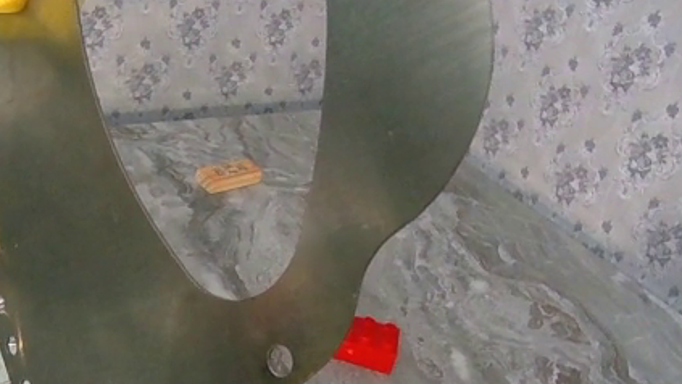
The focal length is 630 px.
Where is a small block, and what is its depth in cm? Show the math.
Location: (366, 344)
Edges: (363, 366), (376, 322)
Size in pixels = √((376 - 363)² + (366 - 322)²) = 46 px
Actual size ≈ 3.4 cm
Depth = focal length × actual size / size in pixels = 630 × 3.4 / 46 = 46.6 cm
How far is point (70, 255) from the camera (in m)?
0.124
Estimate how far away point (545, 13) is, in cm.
67.8
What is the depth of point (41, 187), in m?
0.128
